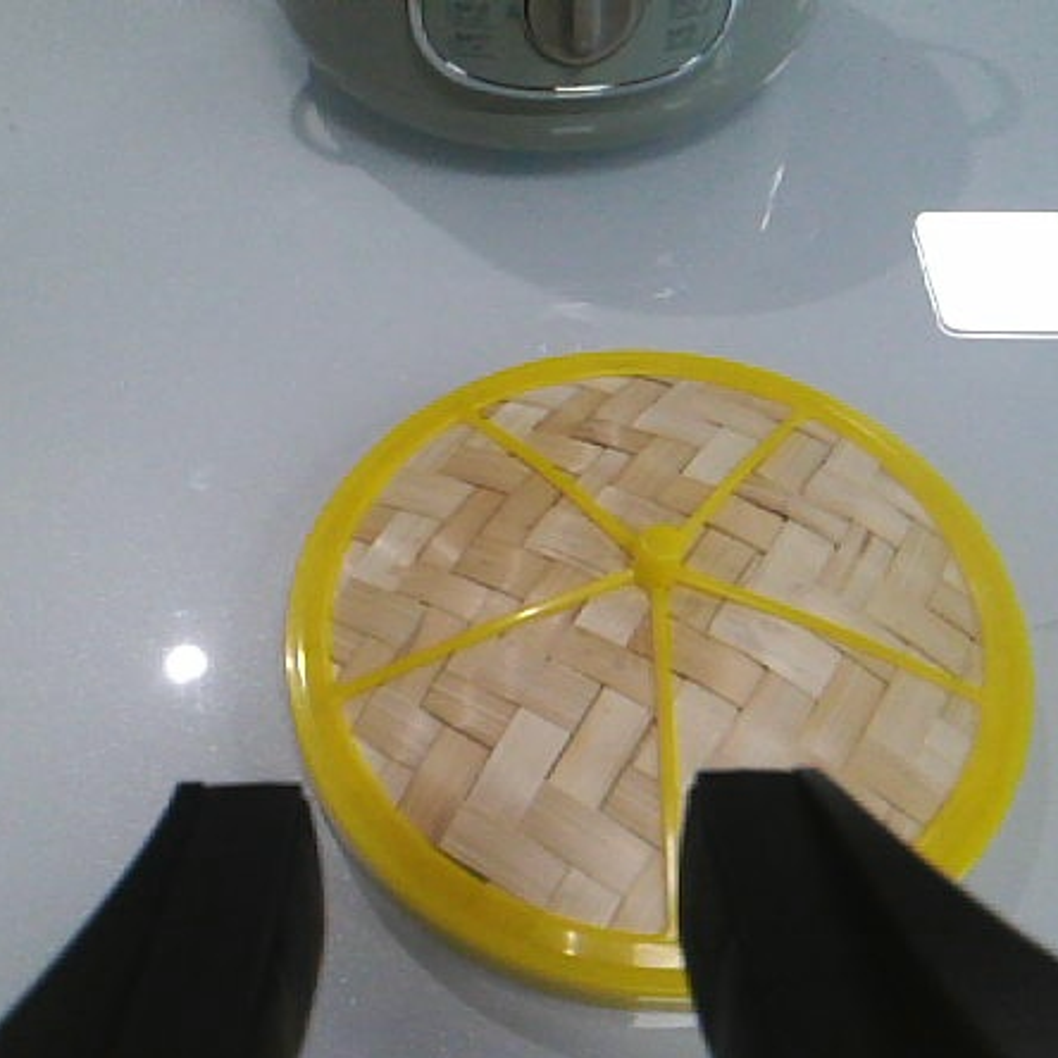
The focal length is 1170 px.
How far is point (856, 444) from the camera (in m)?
0.382
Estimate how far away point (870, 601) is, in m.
0.339
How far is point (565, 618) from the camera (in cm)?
32.6
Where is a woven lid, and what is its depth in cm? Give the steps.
Position in the image: (620, 573)
Edges: (327, 809), (966, 512)
Apparent span = √((966 − 327)² + (809 − 512)²) = 705 px
Real span ≈ 21.6 cm
Depth = focal length × real span / apparent span = 1170 × 21.6 / 705 = 35.8 cm
